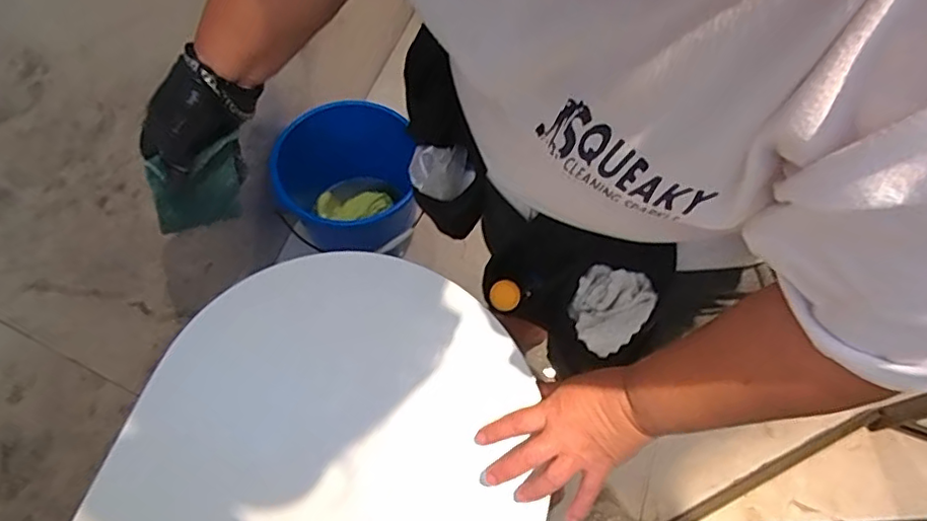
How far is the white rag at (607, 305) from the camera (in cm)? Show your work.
Edge pixels: (642, 272), (580, 341)
True span: about 8.4 cm
Apparent span = sqrt((642 - 580)^2 + (341 - 272)^2) = 93 px
Focal length: about 580 px
Distance = focal length * true span / apparent span = 580 * 8.4 / 93 = 52.4 cm
